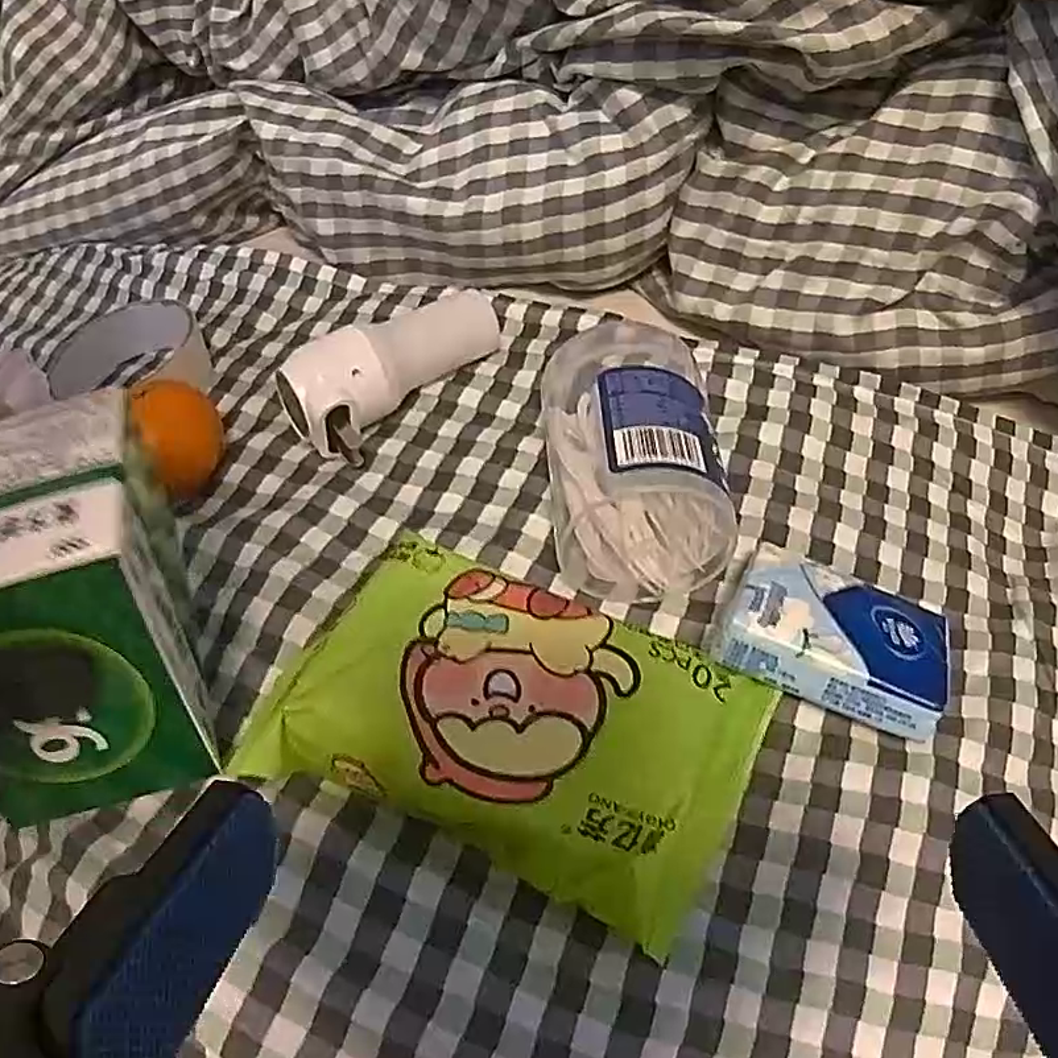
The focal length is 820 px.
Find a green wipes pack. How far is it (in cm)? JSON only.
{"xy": [511, 714], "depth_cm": 21.5}
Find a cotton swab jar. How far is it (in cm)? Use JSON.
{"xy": [639, 463], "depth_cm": 25.1}
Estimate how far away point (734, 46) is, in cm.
29.3
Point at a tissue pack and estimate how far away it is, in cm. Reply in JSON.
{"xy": [835, 649], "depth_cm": 23.6}
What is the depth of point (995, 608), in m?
0.289
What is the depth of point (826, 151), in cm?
32.9
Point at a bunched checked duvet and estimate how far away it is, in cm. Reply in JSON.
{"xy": [751, 3], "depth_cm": 27.1}
